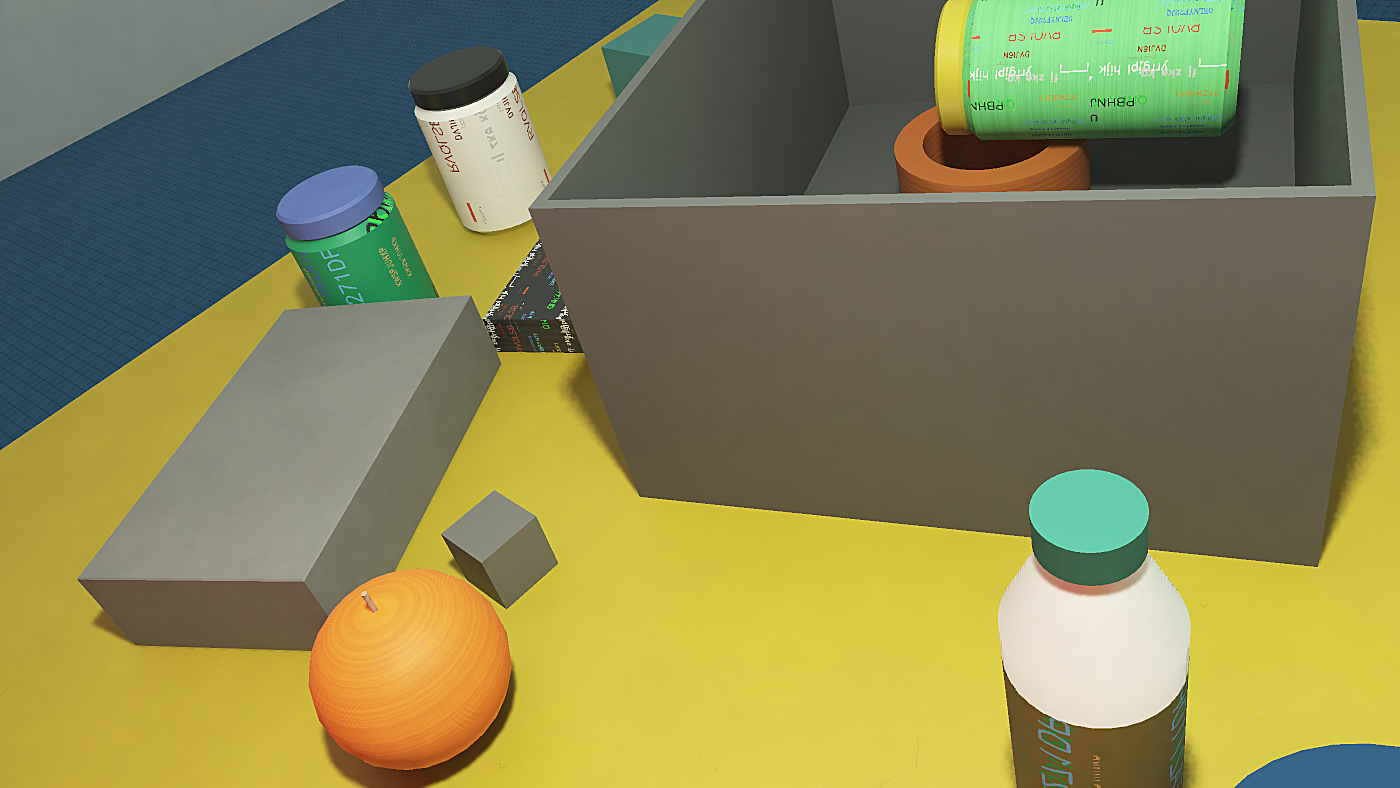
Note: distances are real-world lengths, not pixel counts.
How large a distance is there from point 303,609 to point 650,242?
23.5cm

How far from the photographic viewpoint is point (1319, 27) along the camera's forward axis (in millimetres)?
518

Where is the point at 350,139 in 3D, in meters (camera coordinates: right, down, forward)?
(-0.892, -0.650, 2.895)

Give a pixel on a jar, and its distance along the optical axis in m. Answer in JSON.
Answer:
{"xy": [1088, 68], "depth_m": 0.573}

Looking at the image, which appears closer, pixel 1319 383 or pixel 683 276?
pixel 1319 383

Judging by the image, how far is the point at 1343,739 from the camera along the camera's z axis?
391mm

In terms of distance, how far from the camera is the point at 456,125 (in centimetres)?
75.3

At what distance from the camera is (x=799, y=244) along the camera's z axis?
42.8 cm

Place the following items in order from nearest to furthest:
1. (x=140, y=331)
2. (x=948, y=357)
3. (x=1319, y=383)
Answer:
(x=1319, y=383) → (x=948, y=357) → (x=140, y=331)

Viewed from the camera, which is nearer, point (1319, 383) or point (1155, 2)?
point (1319, 383)

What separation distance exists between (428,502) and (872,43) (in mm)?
442

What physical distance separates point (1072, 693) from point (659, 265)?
0.232 meters

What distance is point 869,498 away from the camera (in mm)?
510

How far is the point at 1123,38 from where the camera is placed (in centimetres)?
56.4

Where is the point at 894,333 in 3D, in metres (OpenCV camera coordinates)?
(0.076, -0.023, 0.440)

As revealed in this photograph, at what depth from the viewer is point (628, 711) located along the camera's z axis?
1.547ft

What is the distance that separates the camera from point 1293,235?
1.173 ft

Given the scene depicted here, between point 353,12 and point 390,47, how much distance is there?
18.39 inches
